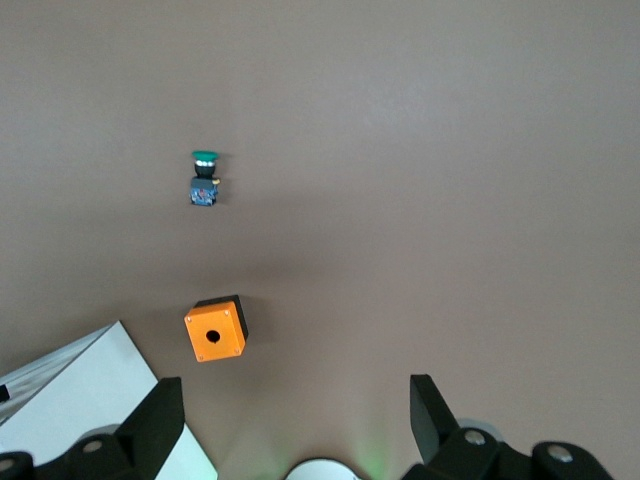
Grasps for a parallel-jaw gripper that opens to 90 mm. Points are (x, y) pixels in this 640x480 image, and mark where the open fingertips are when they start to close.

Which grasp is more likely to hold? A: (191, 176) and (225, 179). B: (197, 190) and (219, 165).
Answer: A

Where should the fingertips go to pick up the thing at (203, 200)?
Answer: [[189, 176], [227, 181]]

